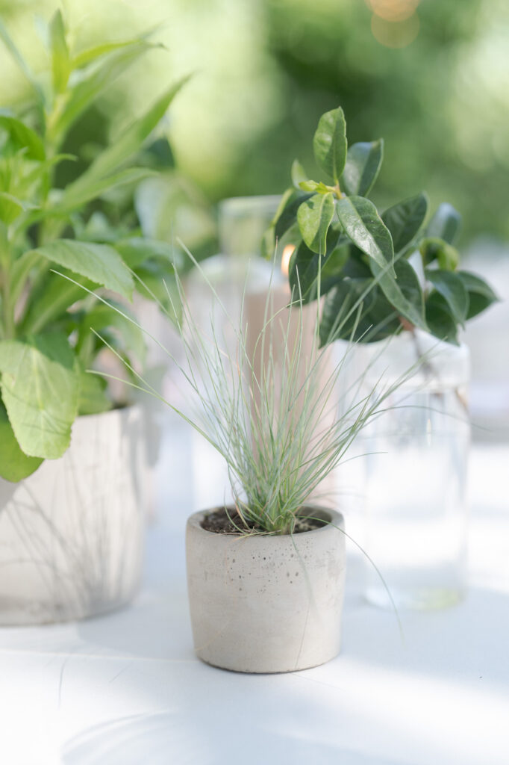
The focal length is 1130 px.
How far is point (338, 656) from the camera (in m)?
0.620
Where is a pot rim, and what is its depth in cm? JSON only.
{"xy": [317, 508], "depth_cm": 63.5}
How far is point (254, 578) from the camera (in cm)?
57.7
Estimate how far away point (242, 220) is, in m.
0.837
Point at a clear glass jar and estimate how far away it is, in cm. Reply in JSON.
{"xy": [417, 475], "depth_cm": 68.7}
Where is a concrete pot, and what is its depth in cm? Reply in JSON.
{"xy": [266, 596], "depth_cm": 57.7}
